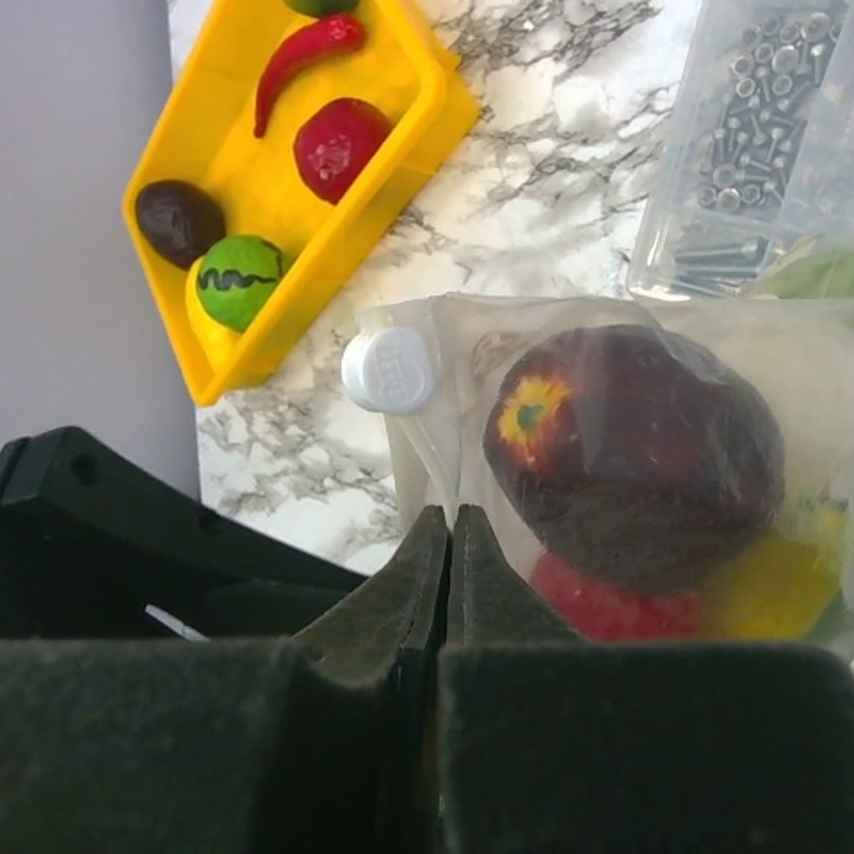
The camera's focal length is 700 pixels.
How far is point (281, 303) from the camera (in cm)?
53.2
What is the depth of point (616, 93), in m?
0.407
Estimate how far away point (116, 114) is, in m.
0.743
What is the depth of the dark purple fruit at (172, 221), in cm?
65.5
